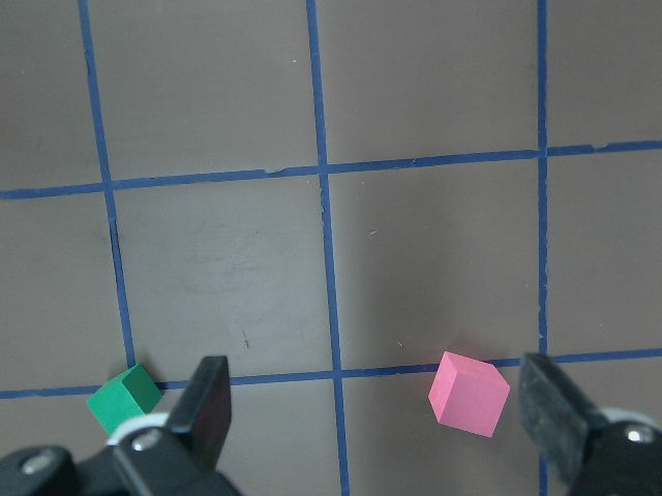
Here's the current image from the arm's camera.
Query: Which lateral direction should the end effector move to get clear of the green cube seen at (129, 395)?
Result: Right.
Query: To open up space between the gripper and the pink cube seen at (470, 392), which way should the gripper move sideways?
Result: Left.
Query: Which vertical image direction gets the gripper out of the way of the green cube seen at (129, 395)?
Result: Up.
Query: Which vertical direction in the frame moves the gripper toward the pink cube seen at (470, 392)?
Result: Down.
